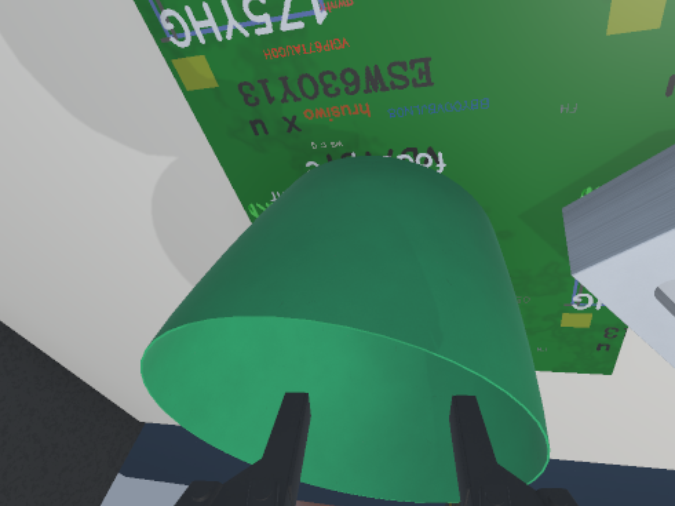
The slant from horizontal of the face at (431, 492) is 85°.
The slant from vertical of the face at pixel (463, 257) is 10°.
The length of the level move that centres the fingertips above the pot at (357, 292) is 11.1 cm.
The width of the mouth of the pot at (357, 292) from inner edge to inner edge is 21.3 cm.
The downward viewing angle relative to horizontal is 42°.
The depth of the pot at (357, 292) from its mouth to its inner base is 13.7 cm.
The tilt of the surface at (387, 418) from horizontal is 81°.
